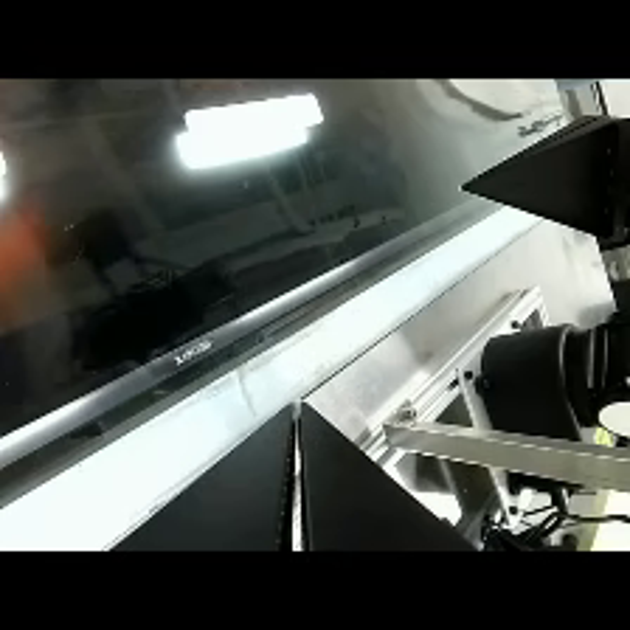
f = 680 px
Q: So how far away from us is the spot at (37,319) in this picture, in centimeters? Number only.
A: 31.1
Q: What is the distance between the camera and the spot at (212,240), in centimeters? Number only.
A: 40.6
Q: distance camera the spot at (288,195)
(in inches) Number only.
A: 18.4
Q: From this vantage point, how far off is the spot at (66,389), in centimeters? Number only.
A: 31.6
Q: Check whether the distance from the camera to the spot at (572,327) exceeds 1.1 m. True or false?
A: false
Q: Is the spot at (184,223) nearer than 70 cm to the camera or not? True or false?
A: true
